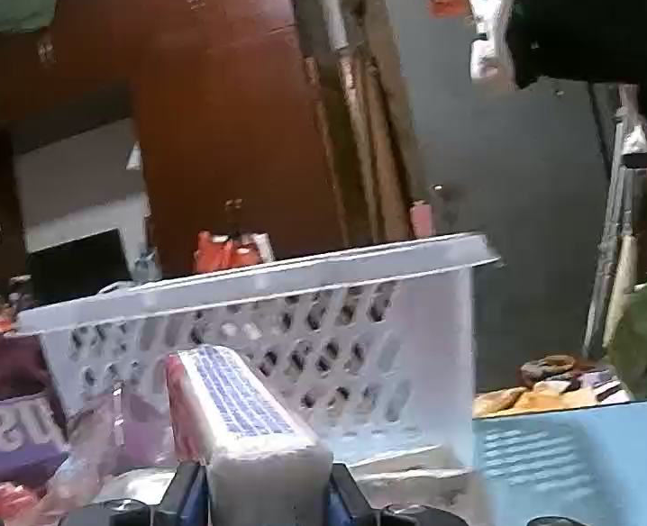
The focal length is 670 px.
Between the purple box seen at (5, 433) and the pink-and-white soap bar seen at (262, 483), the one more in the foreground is the pink-and-white soap bar.
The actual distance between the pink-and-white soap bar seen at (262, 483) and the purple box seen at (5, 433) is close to 0.24 metres.
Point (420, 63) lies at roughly 2.77 metres from the camera.
